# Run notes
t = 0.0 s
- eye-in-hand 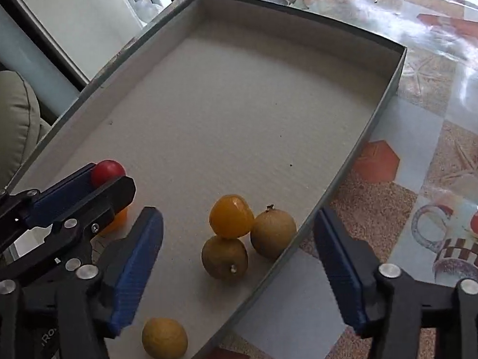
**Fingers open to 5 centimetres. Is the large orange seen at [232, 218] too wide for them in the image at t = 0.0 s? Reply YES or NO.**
NO

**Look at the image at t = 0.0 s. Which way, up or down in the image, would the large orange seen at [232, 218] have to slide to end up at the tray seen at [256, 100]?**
up

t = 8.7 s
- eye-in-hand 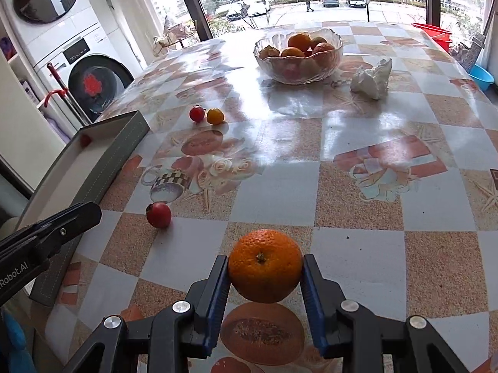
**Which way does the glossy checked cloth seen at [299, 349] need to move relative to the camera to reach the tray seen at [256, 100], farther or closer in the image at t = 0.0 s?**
farther

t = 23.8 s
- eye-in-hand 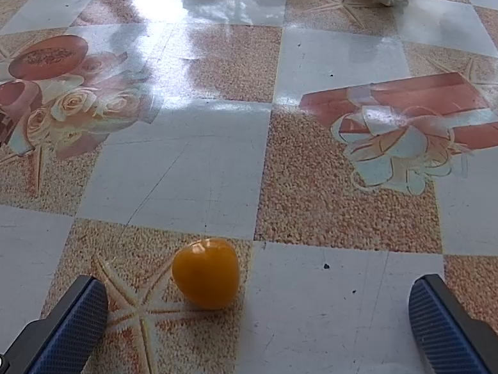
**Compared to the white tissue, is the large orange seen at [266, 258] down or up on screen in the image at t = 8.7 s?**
down

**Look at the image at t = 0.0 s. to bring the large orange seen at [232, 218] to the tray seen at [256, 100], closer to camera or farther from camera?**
farther

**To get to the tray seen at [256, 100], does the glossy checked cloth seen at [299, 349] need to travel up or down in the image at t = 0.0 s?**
up

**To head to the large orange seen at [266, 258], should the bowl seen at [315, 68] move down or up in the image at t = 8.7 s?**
down

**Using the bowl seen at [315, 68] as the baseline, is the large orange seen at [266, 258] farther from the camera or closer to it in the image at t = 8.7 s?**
closer

